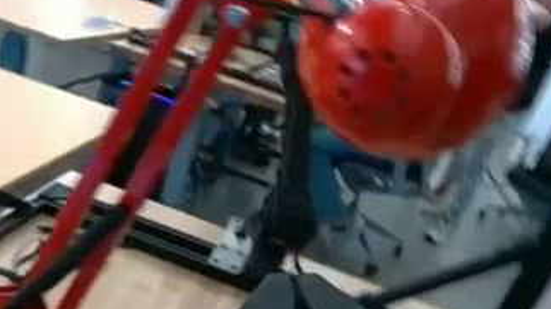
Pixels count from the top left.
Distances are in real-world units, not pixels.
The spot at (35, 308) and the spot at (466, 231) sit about 3980 mm from each other.
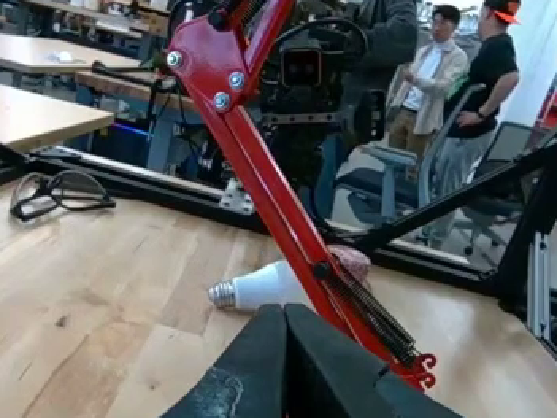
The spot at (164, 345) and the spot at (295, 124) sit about 294 mm from each other.
